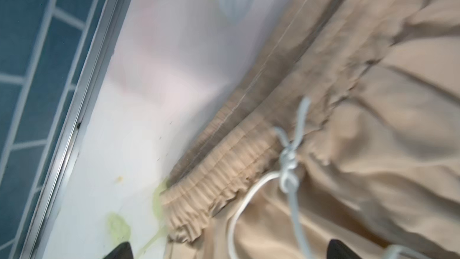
the gathered waistband at [219, 180] distance along gripper axis (m) = 0.07
